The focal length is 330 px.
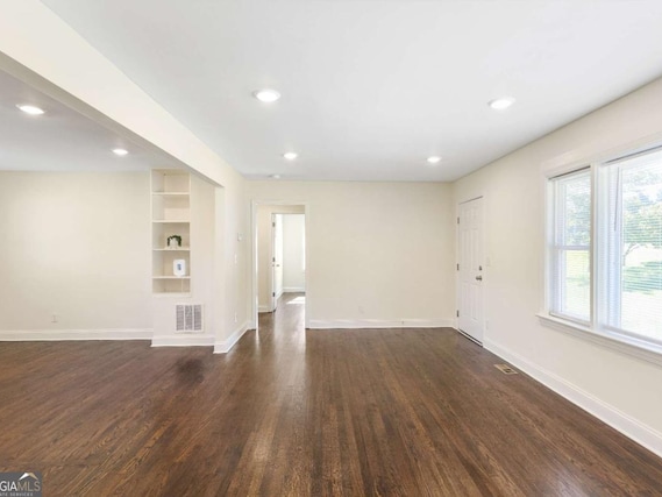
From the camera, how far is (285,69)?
203cm

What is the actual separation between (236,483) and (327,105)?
2606mm

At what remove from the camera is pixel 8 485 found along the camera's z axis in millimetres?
2023

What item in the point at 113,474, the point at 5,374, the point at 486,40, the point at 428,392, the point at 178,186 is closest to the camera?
the point at 486,40

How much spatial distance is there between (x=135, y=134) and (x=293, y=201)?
332cm

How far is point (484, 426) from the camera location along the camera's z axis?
249cm

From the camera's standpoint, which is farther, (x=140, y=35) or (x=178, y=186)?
(x=178, y=186)

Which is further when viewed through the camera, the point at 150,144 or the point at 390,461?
the point at 150,144

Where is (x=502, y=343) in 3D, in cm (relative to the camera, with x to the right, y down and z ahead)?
(214, 119, 406)

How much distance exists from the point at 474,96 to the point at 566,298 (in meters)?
2.12

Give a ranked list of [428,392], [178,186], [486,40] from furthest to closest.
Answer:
[178,186] → [428,392] → [486,40]

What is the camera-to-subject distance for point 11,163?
449cm

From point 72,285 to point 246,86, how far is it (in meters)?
4.56

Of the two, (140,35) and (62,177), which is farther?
(62,177)

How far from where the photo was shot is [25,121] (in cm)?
300

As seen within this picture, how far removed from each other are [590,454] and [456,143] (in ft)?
9.39

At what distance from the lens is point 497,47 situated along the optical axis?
1788 millimetres

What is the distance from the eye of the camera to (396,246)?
18.4ft

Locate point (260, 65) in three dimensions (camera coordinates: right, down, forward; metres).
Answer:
(-0.43, -1.10, 2.00)

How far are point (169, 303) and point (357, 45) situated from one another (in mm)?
4234

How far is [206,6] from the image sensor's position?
1.52 m

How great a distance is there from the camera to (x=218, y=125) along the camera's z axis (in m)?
3.03

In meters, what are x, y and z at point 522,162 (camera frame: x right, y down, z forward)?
(2.14, -0.96, 3.61)
